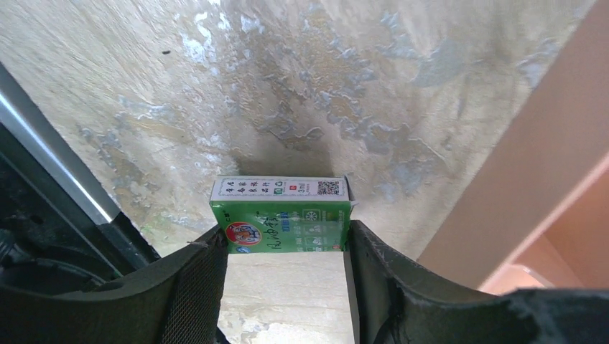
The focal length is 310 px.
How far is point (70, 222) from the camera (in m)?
0.158
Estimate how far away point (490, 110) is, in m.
0.122
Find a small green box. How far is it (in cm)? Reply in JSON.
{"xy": [282, 214], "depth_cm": 12.3}
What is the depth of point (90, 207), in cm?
15.9
